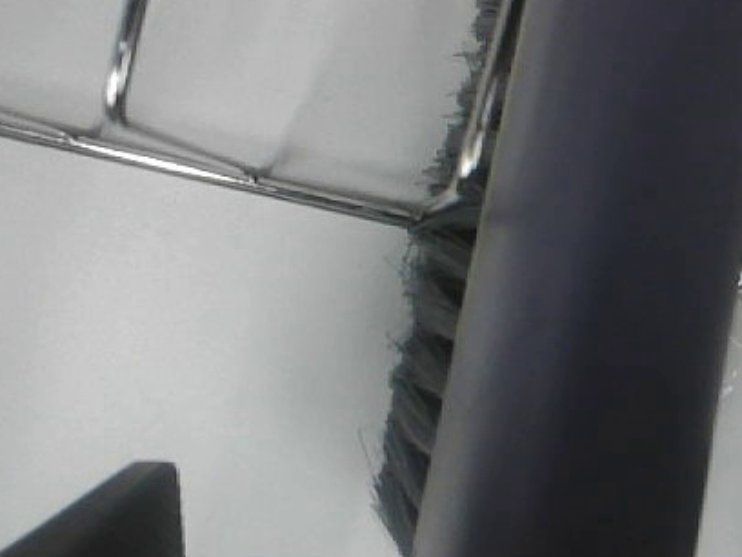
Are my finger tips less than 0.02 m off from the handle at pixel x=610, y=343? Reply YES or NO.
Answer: NO
